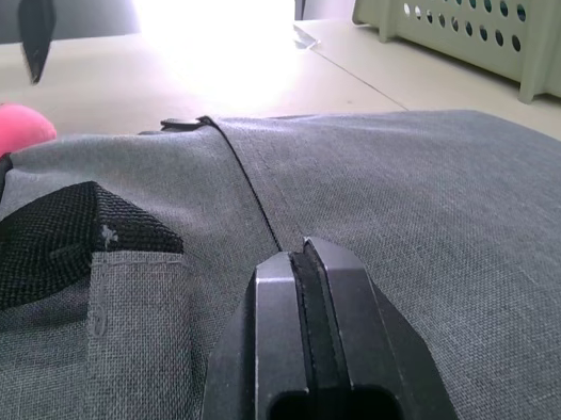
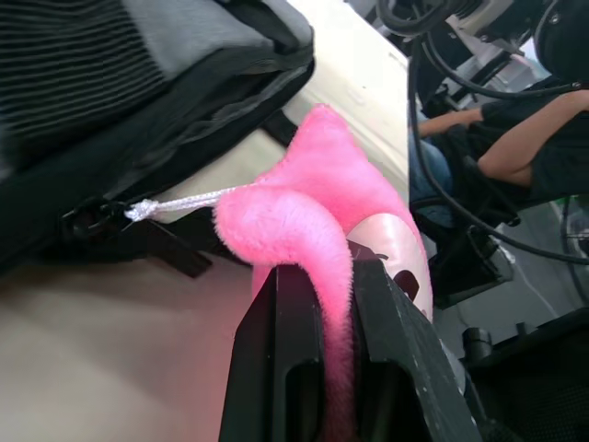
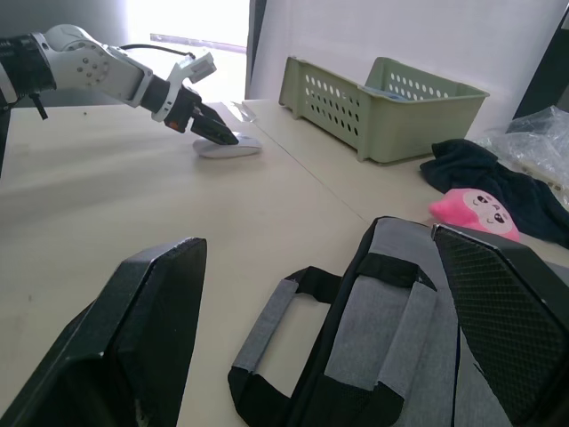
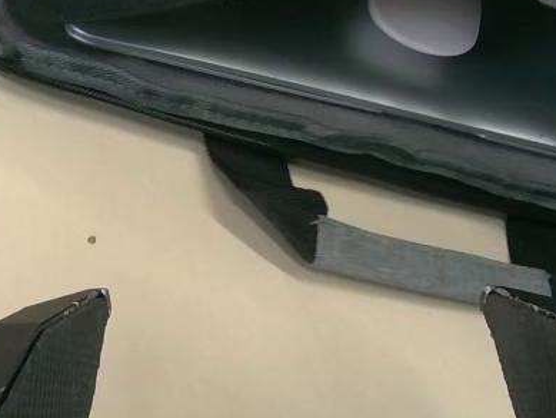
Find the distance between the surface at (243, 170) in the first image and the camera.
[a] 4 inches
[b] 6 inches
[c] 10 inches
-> b
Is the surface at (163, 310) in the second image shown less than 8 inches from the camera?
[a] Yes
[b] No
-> a
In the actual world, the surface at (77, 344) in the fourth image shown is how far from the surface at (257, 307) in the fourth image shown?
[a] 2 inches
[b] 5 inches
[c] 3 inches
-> c
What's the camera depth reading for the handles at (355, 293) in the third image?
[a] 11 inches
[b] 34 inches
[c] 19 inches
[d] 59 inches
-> a
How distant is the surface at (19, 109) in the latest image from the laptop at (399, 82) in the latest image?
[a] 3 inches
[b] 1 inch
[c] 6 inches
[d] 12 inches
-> c
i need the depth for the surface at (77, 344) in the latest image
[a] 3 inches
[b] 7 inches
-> a
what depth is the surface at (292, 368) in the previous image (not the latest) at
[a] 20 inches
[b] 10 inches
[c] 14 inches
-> b
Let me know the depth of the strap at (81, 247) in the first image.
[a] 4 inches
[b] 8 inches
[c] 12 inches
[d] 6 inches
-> a
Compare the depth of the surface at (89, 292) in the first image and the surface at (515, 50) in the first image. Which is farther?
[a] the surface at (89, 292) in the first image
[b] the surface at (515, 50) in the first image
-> b
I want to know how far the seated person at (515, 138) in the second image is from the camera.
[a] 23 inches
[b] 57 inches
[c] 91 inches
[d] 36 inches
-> d
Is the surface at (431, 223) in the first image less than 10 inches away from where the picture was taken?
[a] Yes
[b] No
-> a
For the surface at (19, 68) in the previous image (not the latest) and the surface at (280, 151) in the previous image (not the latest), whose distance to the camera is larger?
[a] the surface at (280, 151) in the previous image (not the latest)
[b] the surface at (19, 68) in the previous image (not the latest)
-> a
